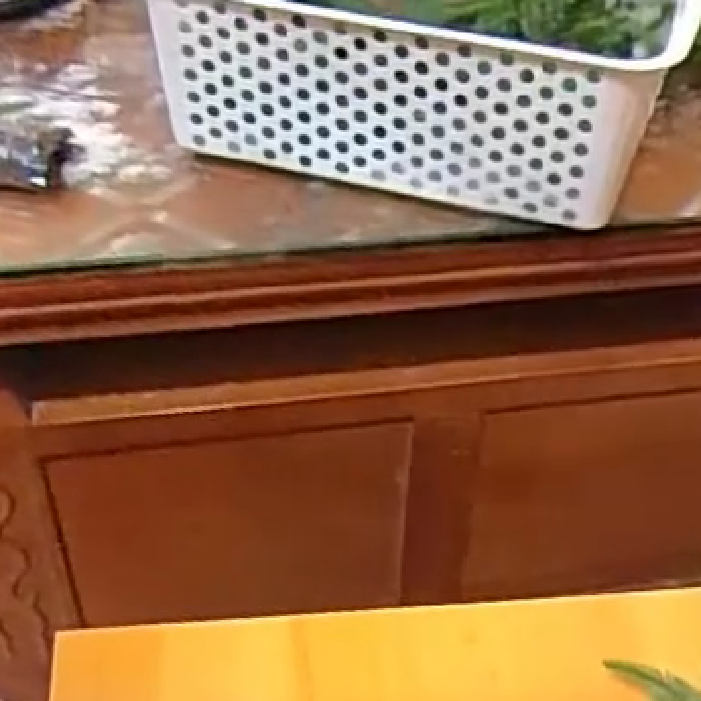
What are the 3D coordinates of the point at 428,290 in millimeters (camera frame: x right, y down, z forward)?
(48, -36, 696)

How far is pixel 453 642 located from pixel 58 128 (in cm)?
40.5

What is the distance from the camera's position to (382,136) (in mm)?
663

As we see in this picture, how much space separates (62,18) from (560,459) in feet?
1.648

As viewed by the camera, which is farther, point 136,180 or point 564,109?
point 136,180

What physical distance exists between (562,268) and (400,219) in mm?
106

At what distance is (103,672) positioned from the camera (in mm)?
476

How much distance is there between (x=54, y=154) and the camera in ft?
2.228

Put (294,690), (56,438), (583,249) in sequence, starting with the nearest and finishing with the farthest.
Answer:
1. (294,690)
2. (583,249)
3. (56,438)

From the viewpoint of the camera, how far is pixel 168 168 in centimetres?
71.3

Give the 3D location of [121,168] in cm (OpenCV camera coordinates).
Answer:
(-14.0, -11.1, 70.3)

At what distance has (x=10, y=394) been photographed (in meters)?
0.746

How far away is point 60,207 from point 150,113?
117mm

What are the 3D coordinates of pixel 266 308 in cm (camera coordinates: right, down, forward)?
(-5.0, -2.5, 68.1)

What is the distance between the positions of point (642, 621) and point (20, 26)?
2.079 feet

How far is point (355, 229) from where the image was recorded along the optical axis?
2.209ft

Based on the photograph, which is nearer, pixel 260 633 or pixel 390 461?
pixel 260 633

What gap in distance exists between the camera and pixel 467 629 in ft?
1.586

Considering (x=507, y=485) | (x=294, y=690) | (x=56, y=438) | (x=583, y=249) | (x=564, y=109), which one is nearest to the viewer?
(x=294, y=690)

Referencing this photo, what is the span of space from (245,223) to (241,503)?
23.6 centimetres

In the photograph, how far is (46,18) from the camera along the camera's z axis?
0.871m

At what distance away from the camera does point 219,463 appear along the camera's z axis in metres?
0.790

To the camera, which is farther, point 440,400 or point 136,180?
point 440,400
